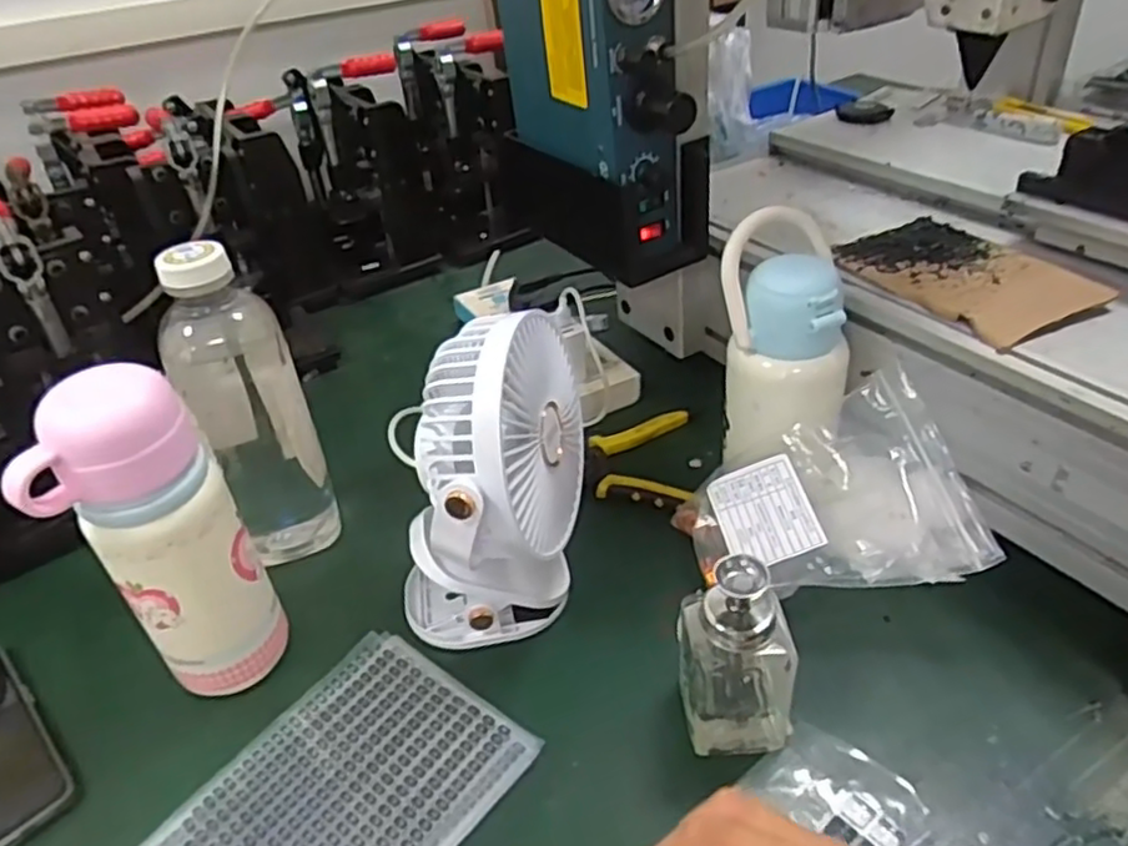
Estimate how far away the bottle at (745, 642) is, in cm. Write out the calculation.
Endpoints: (733, 554), (743, 754)
Real size ~ 10.6 cm
Size in the image = sqrt((743 - 733)**2 + (754 - 554)**2) = 200 px
Focal length ~ 790 px
Depth = focal length * real size / size in the image = 790 * 10.6 / 200 = 41.9 cm
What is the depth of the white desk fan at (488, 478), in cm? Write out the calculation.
Endpoints: (479, 317), (502, 642)
Real size ~ 20.4 cm
Size in the image = sqrt((502 - 479)**2 + (642 - 317)**2) = 326 px
Depth = focal length * real size / size in the image = 790 * 20.4 / 326 = 49.4 cm
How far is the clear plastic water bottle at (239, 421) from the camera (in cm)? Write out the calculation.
Endpoints: (172, 247), (324, 551)
Real size ~ 22.9 cm
Size in the image = sqrt((324 - 172)**2 + (551 - 247)**2) = 340 px
Depth = focal length * real size / size in the image = 790 * 22.9 / 340 = 53.2 cm
